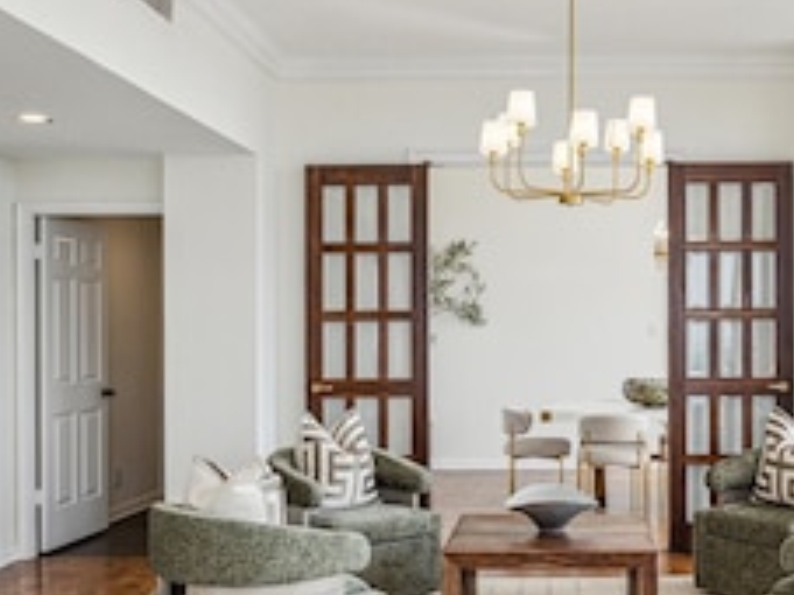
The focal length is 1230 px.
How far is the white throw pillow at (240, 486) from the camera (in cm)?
424.2
